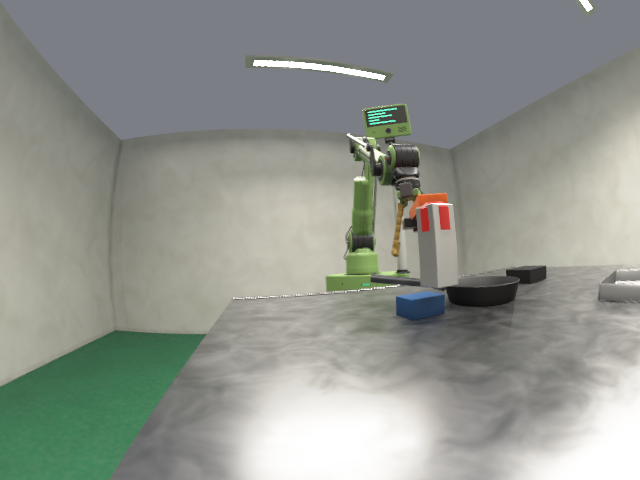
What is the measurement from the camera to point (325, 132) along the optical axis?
376.2cm

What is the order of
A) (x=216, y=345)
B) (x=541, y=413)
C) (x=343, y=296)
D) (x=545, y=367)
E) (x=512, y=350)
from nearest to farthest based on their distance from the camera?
(x=541, y=413) < (x=545, y=367) < (x=512, y=350) < (x=216, y=345) < (x=343, y=296)

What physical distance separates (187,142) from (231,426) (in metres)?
4.00

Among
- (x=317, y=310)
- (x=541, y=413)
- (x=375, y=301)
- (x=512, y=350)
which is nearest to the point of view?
(x=541, y=413)

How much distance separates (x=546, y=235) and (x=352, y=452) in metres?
3.89

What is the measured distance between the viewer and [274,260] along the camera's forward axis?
342.5cm

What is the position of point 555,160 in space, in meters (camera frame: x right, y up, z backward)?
(3.140, 1.060, -2.194)

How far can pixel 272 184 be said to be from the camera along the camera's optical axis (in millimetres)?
3504

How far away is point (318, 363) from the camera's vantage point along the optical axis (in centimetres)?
27.0

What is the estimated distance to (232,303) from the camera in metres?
0.70

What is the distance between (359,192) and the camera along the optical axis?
1.21m

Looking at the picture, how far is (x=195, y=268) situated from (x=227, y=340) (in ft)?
10.57

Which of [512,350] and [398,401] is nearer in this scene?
[398,401]

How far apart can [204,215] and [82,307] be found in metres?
2.14

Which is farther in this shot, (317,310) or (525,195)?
(525,195)

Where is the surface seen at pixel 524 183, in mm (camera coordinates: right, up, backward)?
(3006, 831, -2787)

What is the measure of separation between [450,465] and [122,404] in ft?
6.76

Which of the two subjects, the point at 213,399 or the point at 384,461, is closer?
the point at 384,461

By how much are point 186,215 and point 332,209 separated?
2.12 meters

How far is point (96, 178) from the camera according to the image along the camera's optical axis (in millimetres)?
2436

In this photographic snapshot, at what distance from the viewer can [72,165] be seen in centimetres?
186.9

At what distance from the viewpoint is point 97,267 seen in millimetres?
2499

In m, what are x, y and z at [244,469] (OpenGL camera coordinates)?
(-0.044, -0.133, -0.099)
